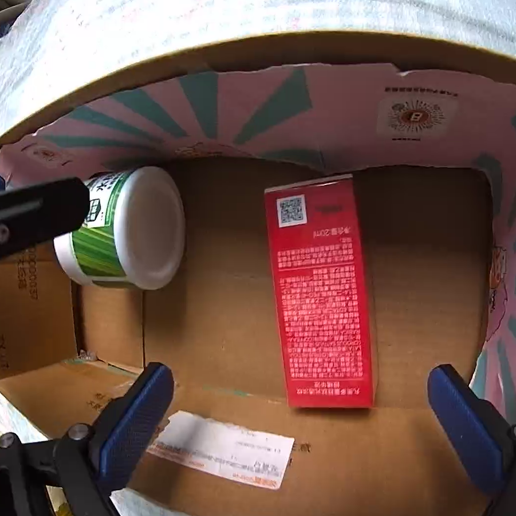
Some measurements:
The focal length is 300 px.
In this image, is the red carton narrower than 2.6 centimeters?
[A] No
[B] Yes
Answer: A
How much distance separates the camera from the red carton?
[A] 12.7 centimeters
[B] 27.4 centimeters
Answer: A
